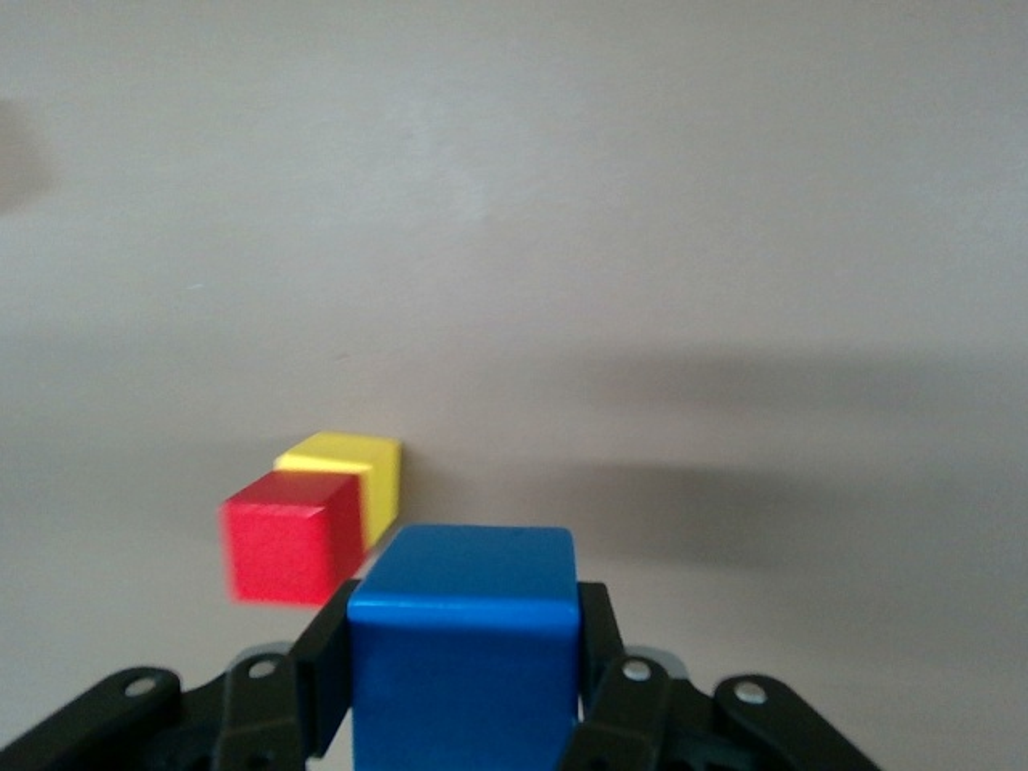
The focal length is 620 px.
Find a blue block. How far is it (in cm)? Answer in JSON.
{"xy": [461, 614], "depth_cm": 13.0}
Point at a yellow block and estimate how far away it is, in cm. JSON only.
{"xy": [344, 453], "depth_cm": 33.3}
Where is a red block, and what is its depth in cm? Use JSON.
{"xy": [291, 529], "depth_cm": 27.1}
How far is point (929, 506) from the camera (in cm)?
32.9
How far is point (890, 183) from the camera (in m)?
0.300
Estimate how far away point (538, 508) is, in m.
0.357
